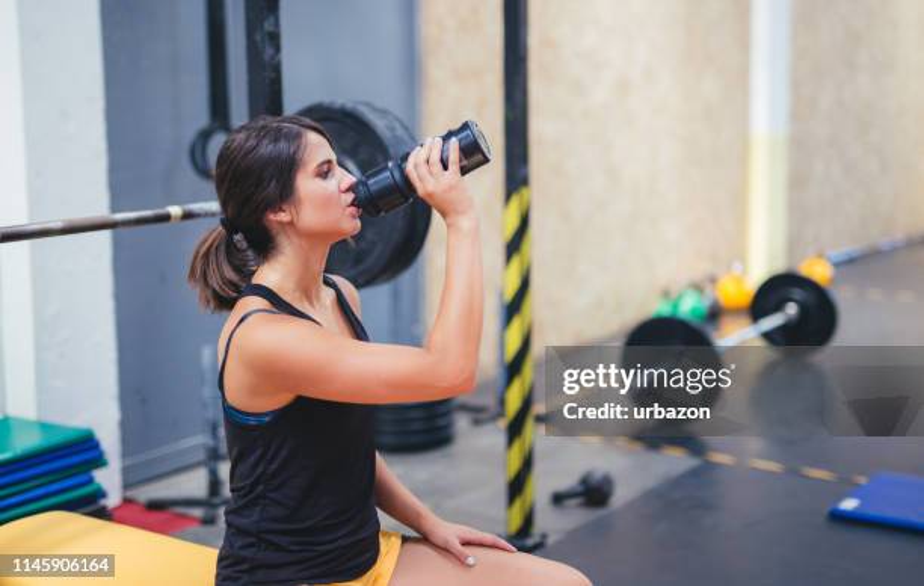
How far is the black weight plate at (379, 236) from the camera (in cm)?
218.2
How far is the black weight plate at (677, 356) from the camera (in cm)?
372.9
